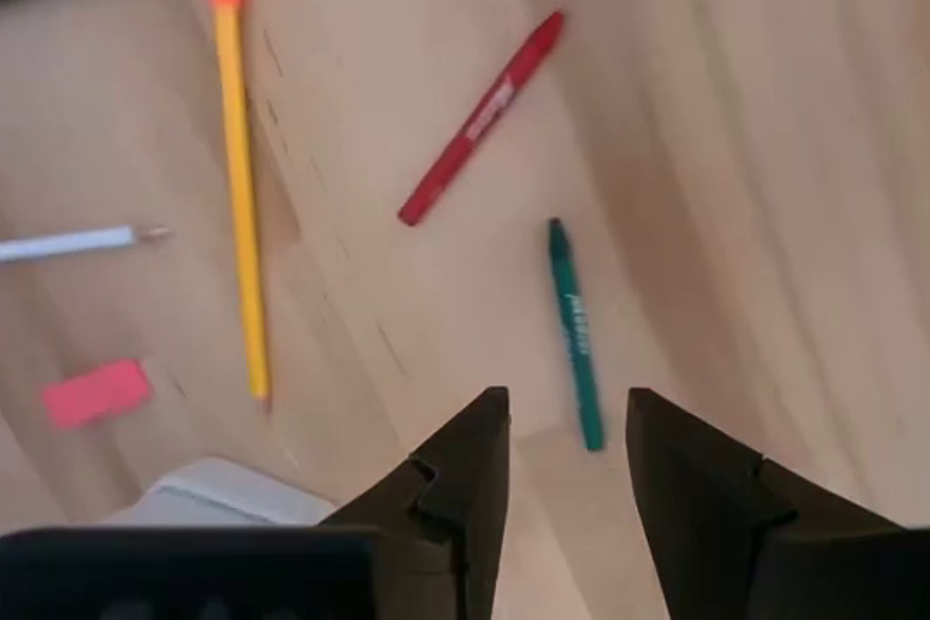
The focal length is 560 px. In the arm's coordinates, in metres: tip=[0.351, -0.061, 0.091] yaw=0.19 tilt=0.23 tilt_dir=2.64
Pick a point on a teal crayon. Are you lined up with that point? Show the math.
Teal crayon: at (569, 300)
Going straight down, the gripper lands at: (599, 309)
Offset right in the image ≈ -0.011 m
Offset up in the image ≈ 0.003 m
Image right, in the arm's axes = (cos(yaw), sin(yaw)) = (cos(0.19), sin(0.19)) = (0.982, 0.189)
Image up, in the arm's axes = (-sin(yaw), cos(yaw)) = (-0.189, 0.982)
Move = offset right × image right + offset up × image up = -0.011 × (0.982, 0.189) + 0.003 × (-0.189, 0.982) = (-0.011, 0.001) m
Goal = tip + move = (0.351, -0.061) + (-0.011, 0.001) = (0.340, -0.060) m
Distance to move = √((-0.011)² + 0.001²) = 0.011 m
Lined up (within 0.02 m)? 0.011 < 0.02, so yes
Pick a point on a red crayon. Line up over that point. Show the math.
Red crayon: at (522, 66)
Going straight down, the gripper lands at: (599, 309)
Offset right in the image ≈ -0.028 m
Offset up in the image ≈ 0.083 m
Image right, in the arm's axes = (cos(yaw), sin(yaw)) = (cos(0.19), sin(0.19)) = (0.982, 0.189)
Image up, in the arm's axes = (-sin(yaw), cos(yaw)) = (-0.189, 0.982)
Move = offset right × image right + offset up × image up = -0.028 × (0.982, 0.189) + 0.083 × (-0.189, 0.982) = (-0.043, 0.076) m
Goal = tip + move = (0.351, -0.061) + (-0.043, 0.076) = (0.308, 0.015) m
Distance to move = √((-0.043)² + 0.076²) = 0.087 m
Lined up before the move (within 0.02 m)? 0.087 ≥ 0.02, so no
